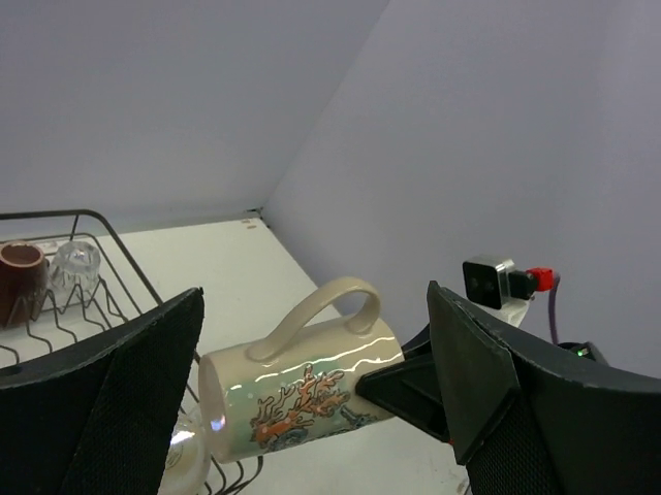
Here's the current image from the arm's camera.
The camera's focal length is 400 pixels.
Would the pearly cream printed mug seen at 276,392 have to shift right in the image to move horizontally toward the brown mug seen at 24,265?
no
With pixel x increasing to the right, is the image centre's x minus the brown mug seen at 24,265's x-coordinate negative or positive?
positive
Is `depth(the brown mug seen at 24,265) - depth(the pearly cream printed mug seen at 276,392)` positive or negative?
positive
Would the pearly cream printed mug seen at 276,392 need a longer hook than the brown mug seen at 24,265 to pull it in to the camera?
no
